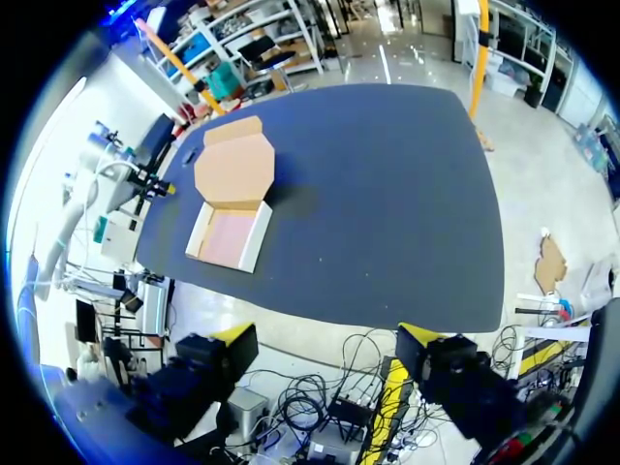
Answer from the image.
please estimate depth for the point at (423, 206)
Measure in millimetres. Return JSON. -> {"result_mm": 339}
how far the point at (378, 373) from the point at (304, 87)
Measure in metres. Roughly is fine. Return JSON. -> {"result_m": 2.24}
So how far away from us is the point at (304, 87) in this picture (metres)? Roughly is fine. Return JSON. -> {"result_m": 1.43}
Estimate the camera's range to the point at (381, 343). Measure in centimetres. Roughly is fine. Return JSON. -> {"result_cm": 93}
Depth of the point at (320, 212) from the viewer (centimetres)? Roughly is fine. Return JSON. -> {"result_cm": 39}
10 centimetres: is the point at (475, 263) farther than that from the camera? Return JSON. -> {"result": true}
